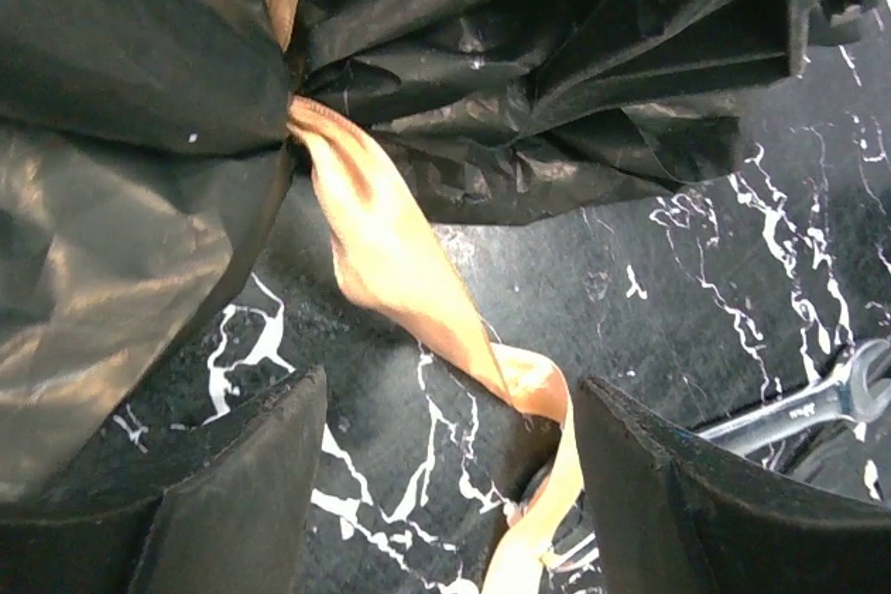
1. From where this photo was taken, how far away is the tan ribbon at (394, 271)?
0.141m
2. For alignment with the tan ribbon at (394, 271), would you move the gripper left or right?
left
